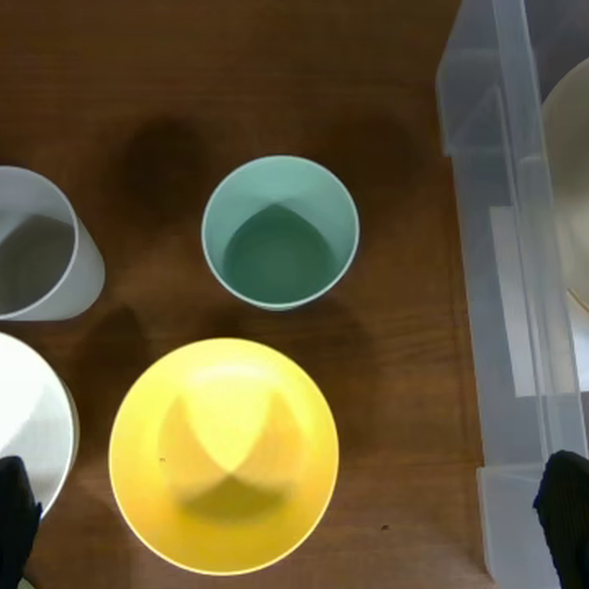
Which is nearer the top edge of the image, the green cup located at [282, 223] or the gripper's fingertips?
the green cup located at [282, 223]
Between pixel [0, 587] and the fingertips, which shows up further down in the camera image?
pixel [0, 587]
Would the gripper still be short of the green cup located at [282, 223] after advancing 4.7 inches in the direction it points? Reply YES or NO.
YES
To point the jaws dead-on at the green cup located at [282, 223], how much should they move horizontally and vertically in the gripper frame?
0.2 inches left, 1.4 inches down
